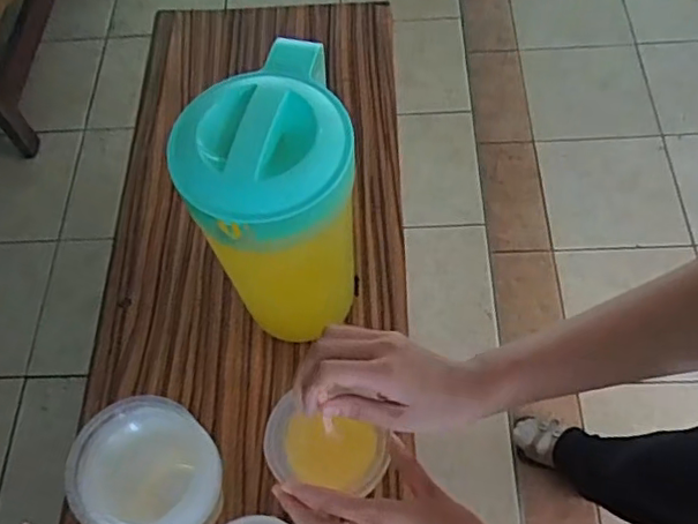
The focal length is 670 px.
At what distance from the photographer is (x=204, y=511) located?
46.6cm

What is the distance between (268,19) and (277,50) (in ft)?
1.241

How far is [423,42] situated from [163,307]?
1.121 meters

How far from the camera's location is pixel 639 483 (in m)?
0.800

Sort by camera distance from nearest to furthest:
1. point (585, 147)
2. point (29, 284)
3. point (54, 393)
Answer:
point (54, 393), point (29, 284), point (585, 147)

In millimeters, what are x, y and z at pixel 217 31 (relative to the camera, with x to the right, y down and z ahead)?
(-162, -283, 821)

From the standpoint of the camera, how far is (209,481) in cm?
47.5

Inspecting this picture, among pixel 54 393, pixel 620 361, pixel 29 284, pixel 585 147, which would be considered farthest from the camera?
pixel 585 147

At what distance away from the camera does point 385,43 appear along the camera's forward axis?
31.04 inches

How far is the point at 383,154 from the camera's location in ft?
2.425

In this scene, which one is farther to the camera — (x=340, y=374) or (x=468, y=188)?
(x=468, y=188)

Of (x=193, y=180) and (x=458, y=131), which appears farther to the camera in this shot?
(x=458, y=131)

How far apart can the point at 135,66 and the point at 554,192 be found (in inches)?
40.29

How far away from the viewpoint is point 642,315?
0.403 metres

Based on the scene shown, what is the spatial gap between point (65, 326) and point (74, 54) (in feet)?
2.294

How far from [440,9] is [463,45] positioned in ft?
0.338

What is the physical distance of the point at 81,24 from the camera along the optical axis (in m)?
1.655

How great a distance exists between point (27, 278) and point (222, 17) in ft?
2.651

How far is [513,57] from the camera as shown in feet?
5.414

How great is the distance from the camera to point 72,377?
48.06 inches

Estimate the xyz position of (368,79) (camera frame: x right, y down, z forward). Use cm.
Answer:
(2.3, -21.1, 77.0)

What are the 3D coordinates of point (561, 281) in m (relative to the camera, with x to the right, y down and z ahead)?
(0.447, 0.040, 1.405)

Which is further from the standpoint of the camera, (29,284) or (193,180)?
(29,284)
